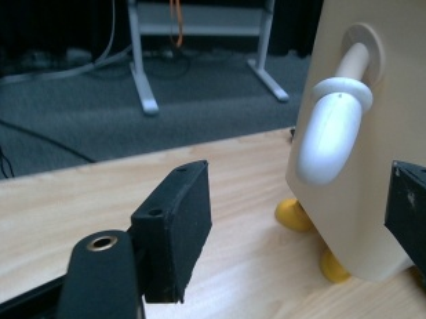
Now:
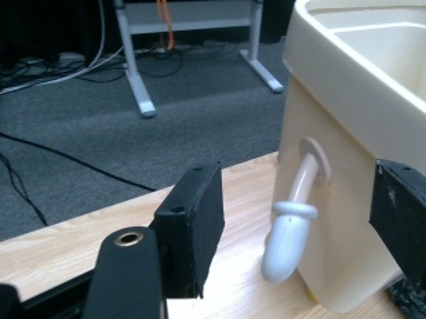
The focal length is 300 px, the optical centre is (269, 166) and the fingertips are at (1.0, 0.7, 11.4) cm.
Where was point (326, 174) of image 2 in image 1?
[380, 66]
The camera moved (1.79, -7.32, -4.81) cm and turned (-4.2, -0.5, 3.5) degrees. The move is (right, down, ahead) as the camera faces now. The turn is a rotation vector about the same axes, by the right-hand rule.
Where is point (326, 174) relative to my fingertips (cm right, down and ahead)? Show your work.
In image 1: (380, 66)
Lens distortion: small
Without the rotation = (380, 66) rotated by (4.2, 0.5, -3.5) degrees = (379, 34)
Disparity in y = 34 − 174 = -140 px
Pixels from centre = 34 − 166 = -132 px
Depth = (focal length × move down − pixels from centre × move ahead) / disparity = (300 × (-7.32) − (-132) × (-4.81)) / (-140) = (-2196 − 634.92) / (-140) = -2830.92 / (-140) = 20.2 cm
Right of the camera = (x − centre x) × depth / focal length = (326 − 269) × 20.2 / 300 = 3.8 cm
Down from the camera = (y − centre y) × depth / focal length = (174 − 166) × 20.2 / 300 = 0.5 cm
From the fingertips = (right, down, depth) − fingertips = (3.8, 0.5, 20.2) − (1.0, 0.7, 11.4) = (2.8, -0.2, 8.8) cm
Between the fingers? no
